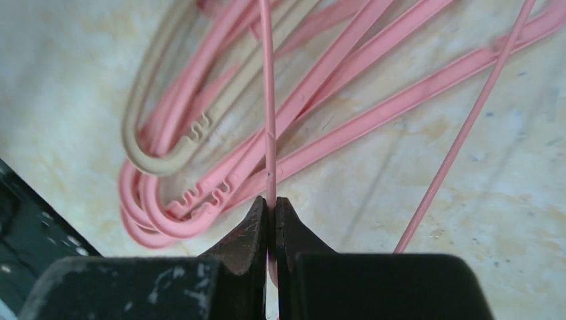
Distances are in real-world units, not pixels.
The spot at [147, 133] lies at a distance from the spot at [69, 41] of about 16.7 cm.
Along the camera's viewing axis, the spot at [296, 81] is 25.0 cm out.
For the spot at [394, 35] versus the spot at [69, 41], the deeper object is the spot at [69, 41].
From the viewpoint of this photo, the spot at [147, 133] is 26.5 cm away.
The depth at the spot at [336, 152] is 23.9 cm.
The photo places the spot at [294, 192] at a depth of 24.7 cm.
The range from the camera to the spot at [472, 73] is 20.7 cm.
